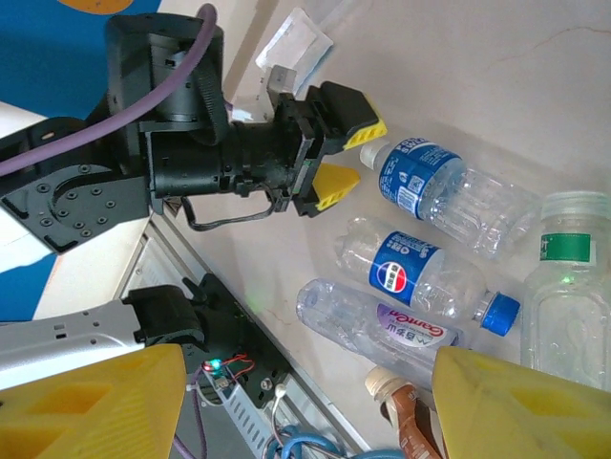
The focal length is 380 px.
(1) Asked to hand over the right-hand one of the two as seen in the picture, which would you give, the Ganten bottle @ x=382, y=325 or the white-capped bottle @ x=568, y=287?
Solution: the white-capped bottle
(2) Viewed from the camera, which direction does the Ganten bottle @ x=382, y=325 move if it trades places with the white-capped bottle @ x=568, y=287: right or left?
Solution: right
